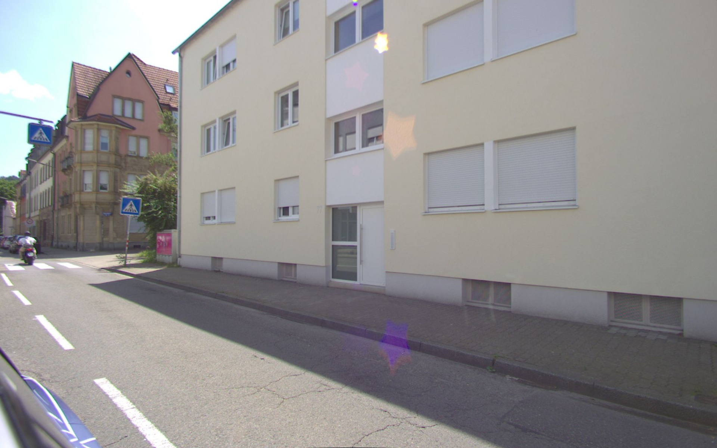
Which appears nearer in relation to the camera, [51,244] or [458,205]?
[458,205]

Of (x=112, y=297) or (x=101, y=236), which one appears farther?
(x=101, y=236)

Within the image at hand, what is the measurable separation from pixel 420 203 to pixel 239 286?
20.2 feet

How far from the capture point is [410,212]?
819cm

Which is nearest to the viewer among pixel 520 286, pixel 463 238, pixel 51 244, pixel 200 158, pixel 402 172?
pixel 520 286

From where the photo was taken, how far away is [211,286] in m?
11.0

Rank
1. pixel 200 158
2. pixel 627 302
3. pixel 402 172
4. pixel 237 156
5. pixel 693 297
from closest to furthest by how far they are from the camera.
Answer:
pixel 693 297, pixel 627 302, pixel 402 172, pixel 237 156, pixel 200 158

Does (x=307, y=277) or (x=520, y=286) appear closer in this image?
(x=520, y=286)

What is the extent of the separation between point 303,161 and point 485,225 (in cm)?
571

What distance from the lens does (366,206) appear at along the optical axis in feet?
30.7

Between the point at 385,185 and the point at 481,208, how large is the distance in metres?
2.34

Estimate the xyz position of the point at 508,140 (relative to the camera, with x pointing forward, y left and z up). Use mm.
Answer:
(6809, -2840, 1451)

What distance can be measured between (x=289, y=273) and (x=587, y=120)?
28.2ft

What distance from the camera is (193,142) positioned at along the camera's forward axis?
16051mm

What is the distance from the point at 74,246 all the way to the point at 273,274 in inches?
1245

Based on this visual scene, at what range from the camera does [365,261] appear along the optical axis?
938cm

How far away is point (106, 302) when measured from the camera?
8624 millimetres

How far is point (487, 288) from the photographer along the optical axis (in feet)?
23.7

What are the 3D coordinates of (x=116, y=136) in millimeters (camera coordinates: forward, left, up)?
(32300, 20489, 7303)

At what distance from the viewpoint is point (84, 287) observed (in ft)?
37.6

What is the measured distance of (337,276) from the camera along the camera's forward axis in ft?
33.9

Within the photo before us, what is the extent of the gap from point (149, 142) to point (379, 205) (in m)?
32.5

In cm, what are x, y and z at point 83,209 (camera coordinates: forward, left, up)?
(3173, 2293, 110)
